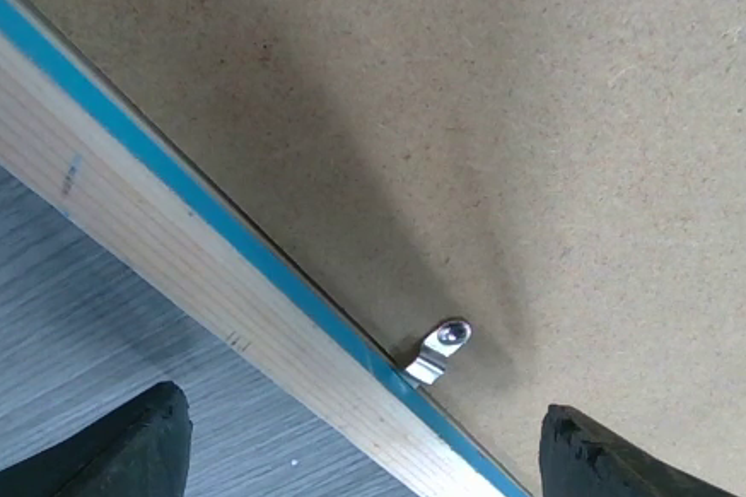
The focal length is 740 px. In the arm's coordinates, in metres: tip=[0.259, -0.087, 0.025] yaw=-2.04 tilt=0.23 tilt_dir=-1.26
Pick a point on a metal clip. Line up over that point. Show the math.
Metal clip: at (439, 347)
Going straight down, the gripper lands at: (366, 413)
Offset right in the picture ≈ 0.017 m
Offset up in the picture ≈ 0.009 m
Picture right, in the arm's axes = (cos(yaw), sin(yaw)) = (cos(-2.04), sin(-2.04)) = (-0.452, -0.892)
Picture up, in the arm's axes = (-sin(yaw), cos(yaw)) = (0.892, -0.452)
Move = offset right · picture right + offset up · picture up = 0.017 · (-0.452, -0.892) + 0.009 · (0.892, -0.452) = (0.000, -0.019) m
New position = tip + move = (0.259, -0.087) + (0.000, -0.019) = (0.259, -0.106) m
Distance to move = √(0.000² + (-0.019)²) = 0.019 m
Lined up already (within 0.02 m)? 0.019 < 0.02, so yes
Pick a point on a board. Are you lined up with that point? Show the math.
Board: at (717, 134)
Going straight down, the gripper lands at: (366, 413)
Offset right in the picture ≈ 0.064 m
Offset up in the picture ≈ 0.054 m
Picture right, in the arm's axes = (cos(yaw), sin(yaw)) = (cos(-2.04), sin(-2.04)) = (-0.452, -0.892)
Picture up, in the arm's axes = (-sin(yaw), cos(yaw)) = (0.892, -0.452)
Move = offset right · picture right + offset up · picture up = 0.064 · (-0.452, -0.892) + 0.054 · (0.892, -0.452) = (0.019, -0.081) m
New position = tip + move = (0.259, -0.087) + (0.019, -0.081) = (0.278, -0.168) m
Distance to move = √(0.019² + (-0.081)²) = 0.083 m
Lined up (within 0.02 m)? 0.083 ≥ 0.02, so no
